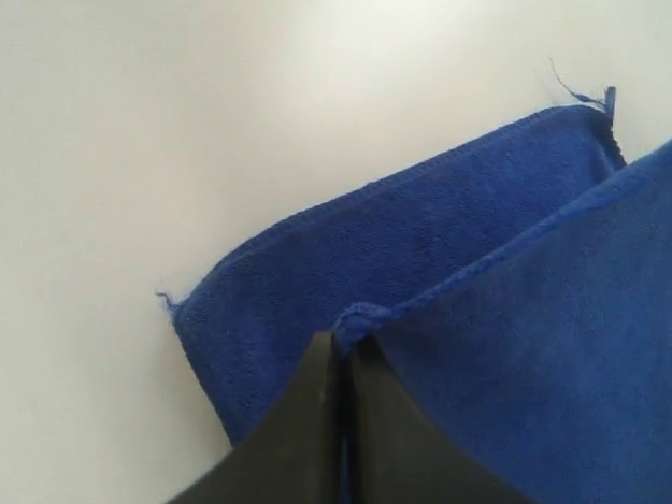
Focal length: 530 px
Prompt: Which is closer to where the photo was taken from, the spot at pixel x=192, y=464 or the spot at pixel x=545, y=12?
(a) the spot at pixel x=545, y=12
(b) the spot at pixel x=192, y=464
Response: b

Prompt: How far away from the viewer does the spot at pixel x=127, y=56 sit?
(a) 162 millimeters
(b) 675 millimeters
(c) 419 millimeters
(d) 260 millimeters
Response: d

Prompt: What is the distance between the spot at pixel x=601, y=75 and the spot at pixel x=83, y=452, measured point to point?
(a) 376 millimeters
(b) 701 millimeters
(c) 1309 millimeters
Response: a

